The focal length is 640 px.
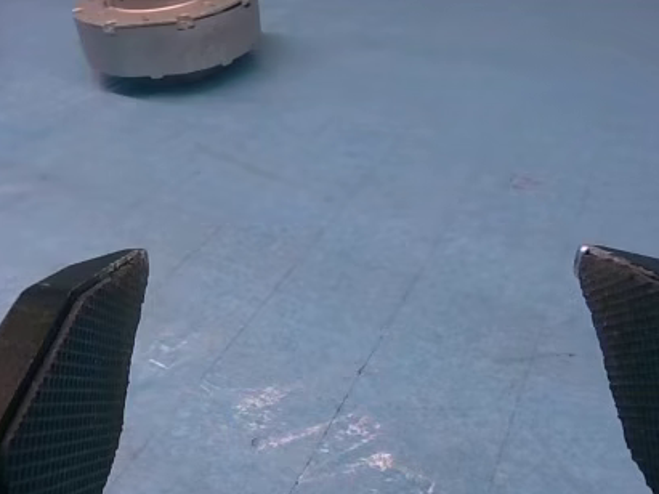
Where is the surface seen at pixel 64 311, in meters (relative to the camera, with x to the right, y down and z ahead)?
(-0.031, 0.008, 0.074)

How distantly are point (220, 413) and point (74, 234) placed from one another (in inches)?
3.78

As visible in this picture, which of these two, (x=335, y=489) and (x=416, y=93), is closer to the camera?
(x=335, y=489)

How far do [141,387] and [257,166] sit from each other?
10.9cm

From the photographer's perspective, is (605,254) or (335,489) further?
(335,489)

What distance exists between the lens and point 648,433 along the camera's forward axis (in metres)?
0.088

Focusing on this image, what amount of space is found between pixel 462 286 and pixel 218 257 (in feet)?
0.252

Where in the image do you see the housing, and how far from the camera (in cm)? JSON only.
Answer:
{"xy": [169, 21], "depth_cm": 28.7}

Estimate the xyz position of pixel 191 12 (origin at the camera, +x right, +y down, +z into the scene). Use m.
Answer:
(-0.066, -0.113, 0.293)

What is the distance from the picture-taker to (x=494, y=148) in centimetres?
24.8

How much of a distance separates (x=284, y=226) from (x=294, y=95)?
0.331ft

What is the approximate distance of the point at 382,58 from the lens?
322 mm

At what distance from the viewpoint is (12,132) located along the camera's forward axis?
279 mm

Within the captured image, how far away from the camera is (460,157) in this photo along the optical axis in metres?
0.245

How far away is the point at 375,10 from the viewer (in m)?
0.377

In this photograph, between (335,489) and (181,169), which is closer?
(335,489)

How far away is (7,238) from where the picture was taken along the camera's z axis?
21.7 centimetres

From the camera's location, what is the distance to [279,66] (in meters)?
0.319
